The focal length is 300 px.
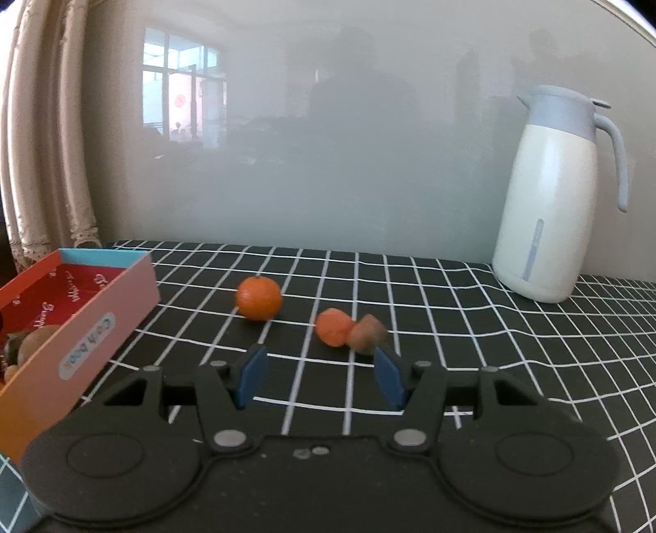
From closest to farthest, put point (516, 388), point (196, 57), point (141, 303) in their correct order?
point (516, 388)
point (141, 303)
point (196, 57)

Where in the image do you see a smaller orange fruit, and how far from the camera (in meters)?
(334, 326), 0.233 meters

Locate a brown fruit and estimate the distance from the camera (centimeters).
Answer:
(367, 334), 22.3 centimeters

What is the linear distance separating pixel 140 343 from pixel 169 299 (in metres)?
0.076

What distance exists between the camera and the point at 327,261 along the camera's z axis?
388 mm

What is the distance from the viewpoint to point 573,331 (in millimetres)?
253

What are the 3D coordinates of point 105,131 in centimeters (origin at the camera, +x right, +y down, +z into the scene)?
(-39.1, -26.6, 39.5)

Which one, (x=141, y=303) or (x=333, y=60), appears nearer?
(x=141, y=303)

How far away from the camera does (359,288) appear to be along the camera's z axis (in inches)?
13.12

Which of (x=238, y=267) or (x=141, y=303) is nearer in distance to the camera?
(x=141, y=303)

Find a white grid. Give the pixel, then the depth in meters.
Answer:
(451, 328), 0.269 meters

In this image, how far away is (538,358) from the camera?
0.725 feet

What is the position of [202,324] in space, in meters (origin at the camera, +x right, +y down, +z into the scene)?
(-0.111, 0.042, 0.264)

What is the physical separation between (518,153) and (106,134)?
0.645 metres

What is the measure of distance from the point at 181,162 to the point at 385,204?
12.47 inches

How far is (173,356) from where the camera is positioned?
222 mm

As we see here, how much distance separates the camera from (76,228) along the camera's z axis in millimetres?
418

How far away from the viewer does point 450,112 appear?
33.6 centimetres

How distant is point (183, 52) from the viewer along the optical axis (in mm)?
330

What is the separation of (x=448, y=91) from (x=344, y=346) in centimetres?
34.6
